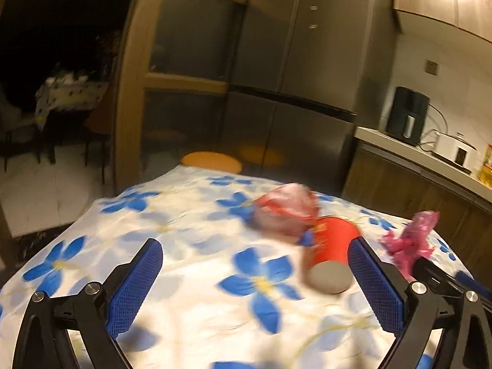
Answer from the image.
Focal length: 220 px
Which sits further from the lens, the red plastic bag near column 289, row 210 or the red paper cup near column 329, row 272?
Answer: the red plastic bag
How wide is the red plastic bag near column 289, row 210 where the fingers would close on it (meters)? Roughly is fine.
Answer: 0.09 m
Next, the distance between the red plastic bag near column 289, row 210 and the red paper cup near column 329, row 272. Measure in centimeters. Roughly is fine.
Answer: 11 cm
